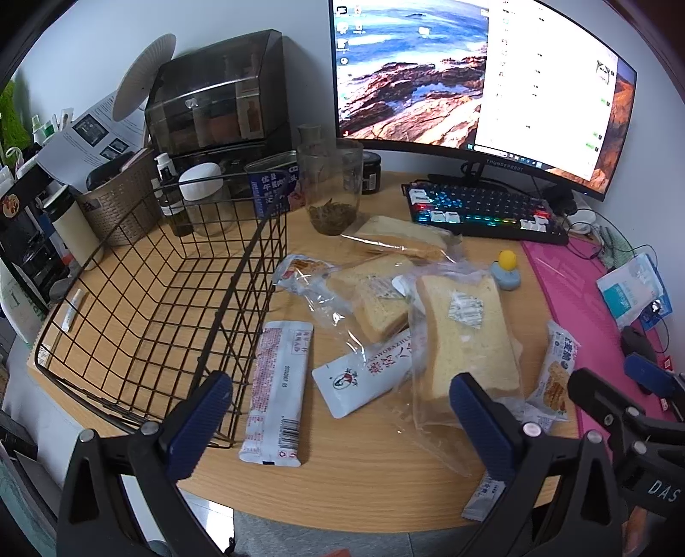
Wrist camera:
[request] Tell me the distance from the camera to the spot at pixel (284, 371). Give it in cm. Tell me briefly.
[reply] 22.9 centimeters.
[request] Tell me the distance from the camera to the spot at pixel (289, 233). Give it in cm. Tell me briefly.
[reply] 37.8 centimeters.
[request] Tell me the distance from the camera to the spot at pixel (265, 354). Give it in cm. Tell me briefly.
[reply] 24.2 centimeters.
